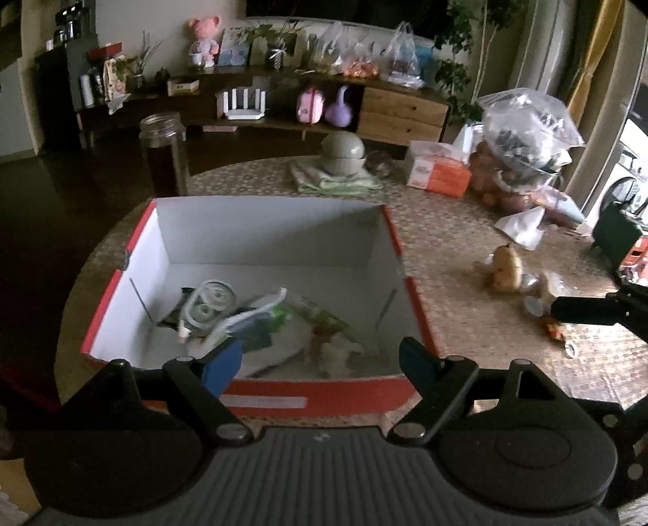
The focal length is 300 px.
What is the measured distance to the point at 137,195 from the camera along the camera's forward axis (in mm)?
1342

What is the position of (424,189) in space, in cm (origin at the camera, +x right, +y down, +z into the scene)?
(21.9, -16.8, 60.2)

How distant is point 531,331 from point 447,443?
431mm

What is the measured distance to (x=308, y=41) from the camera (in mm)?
1450

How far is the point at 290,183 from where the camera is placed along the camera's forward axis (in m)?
0.556

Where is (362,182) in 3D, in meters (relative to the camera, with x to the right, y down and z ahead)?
(0.080, -0.169, 0.569)

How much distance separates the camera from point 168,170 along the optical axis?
1.218ft

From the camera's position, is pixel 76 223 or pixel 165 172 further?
pixel 76 223

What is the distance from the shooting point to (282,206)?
1.108 feet

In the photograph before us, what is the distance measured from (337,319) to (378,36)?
6.016 feet

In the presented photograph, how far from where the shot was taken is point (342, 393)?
212 mm

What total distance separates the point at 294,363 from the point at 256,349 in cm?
4.1

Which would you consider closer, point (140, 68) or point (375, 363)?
point (375, 363)

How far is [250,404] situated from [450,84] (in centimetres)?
194.1

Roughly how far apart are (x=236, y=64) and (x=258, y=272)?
1.812 meters

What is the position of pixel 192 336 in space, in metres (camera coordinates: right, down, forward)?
(-0.122, 0.063, 0.265)

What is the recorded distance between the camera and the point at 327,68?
1404 mm

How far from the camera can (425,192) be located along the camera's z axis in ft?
1.957

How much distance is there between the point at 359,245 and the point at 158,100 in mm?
1849

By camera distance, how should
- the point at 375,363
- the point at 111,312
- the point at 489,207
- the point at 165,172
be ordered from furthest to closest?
the point at 489,207
the point at 165,172
the point at 375,363
the point at 111,312

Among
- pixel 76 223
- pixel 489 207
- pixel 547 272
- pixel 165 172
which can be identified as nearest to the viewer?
pixel 165 172

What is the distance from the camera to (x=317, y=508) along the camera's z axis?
0.038m

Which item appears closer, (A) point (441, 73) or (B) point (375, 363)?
(B) point (375, 363)
